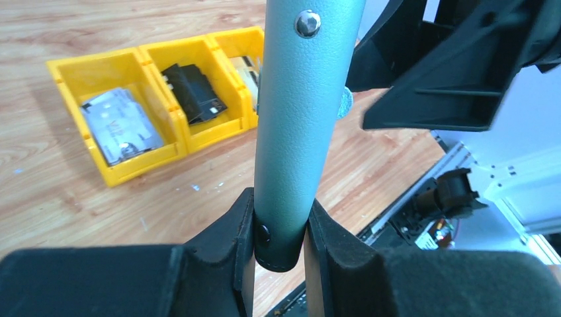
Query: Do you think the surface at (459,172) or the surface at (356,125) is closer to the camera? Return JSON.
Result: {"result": "surface at (459,172)"}
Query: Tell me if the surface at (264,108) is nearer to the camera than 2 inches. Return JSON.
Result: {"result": false}
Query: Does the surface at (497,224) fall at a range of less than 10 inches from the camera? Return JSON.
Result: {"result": false}
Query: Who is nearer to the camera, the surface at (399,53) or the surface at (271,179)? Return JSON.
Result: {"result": "surface at (271,179)"}
